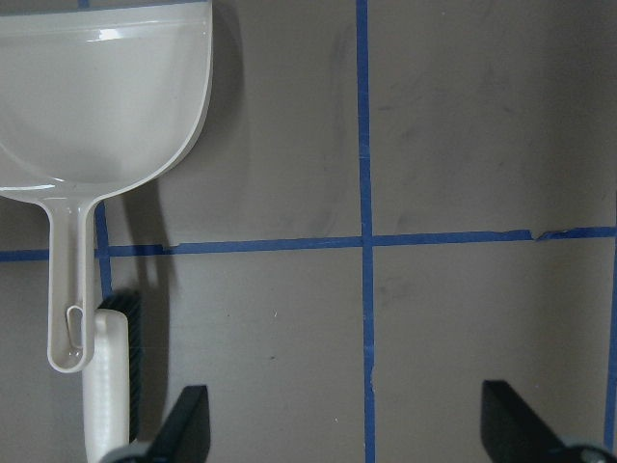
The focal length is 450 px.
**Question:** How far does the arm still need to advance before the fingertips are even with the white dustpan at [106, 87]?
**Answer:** 25.1 centimeters

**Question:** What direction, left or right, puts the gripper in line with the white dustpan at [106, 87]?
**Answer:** left

